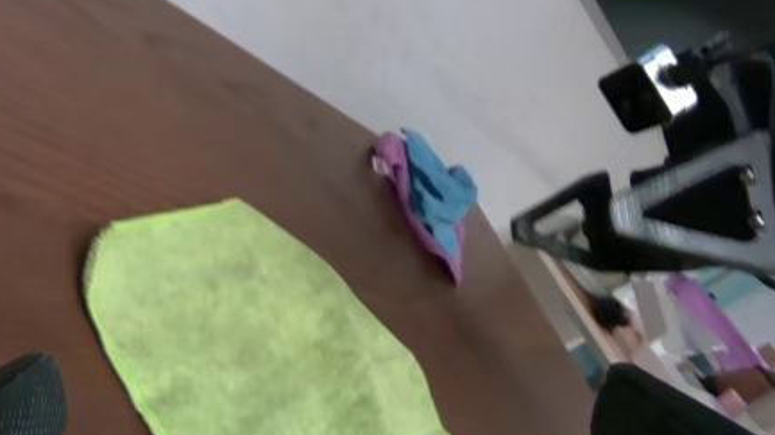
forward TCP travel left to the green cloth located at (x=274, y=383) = 7.9 inches
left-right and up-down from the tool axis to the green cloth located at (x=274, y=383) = left by 1.2 inches, down by 7.9 inches
